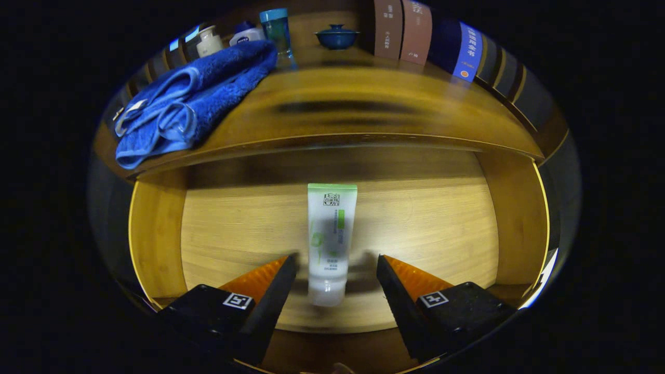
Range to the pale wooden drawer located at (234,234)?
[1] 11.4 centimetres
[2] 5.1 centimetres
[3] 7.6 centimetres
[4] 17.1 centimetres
4
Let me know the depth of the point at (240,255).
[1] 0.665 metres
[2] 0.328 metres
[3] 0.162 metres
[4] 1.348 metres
3
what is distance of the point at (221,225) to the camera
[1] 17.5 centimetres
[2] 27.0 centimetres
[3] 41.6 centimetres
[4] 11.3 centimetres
1
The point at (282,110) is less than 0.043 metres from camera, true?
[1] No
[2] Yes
1
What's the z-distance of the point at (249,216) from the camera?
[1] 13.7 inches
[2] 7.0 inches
2
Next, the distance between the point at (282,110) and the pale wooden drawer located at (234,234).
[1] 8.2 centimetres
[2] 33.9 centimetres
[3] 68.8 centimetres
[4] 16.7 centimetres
4
